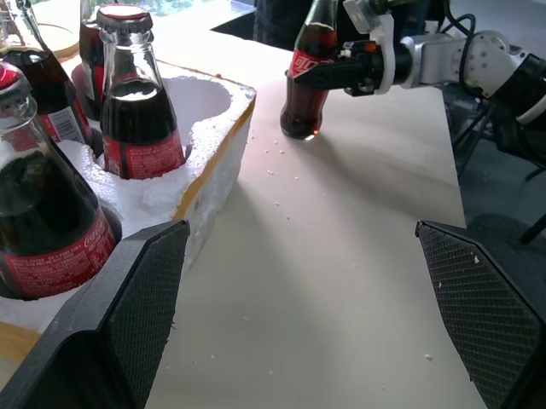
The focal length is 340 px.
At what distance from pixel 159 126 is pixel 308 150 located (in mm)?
243

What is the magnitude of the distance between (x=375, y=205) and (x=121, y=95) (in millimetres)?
273

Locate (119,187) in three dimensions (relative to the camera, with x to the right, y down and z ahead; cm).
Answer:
(-9.2, -1.2, 20.3)

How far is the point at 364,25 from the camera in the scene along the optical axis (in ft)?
1.21

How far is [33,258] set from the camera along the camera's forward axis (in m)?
0.15

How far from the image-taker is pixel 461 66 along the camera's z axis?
0.37 metres

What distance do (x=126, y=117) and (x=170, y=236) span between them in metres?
0.14

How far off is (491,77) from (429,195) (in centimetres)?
14.5

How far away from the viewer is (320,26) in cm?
34.8

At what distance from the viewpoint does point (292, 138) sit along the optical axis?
0.43 m

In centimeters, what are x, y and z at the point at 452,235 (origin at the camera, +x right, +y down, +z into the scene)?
(4.6, 0.8, 8.6)

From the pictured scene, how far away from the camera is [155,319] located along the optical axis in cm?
7.6

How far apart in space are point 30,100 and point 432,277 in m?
0.15

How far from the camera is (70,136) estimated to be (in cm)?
23.0

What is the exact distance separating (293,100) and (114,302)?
1.220ft

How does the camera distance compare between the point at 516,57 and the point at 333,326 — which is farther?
the point at 516,57

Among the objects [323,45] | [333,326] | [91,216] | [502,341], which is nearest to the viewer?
[502,341]

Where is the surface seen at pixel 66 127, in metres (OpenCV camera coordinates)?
(-0.139, -0.054, 0.226)

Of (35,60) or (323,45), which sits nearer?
(35,60)

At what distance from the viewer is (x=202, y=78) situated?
0.974 ft

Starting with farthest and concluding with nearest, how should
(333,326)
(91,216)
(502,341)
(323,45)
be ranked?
(323,45) > (333,326) > (91,216) > (502,341)

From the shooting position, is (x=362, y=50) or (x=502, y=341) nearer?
(x=502, y=341)

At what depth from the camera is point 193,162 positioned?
0.759 ft
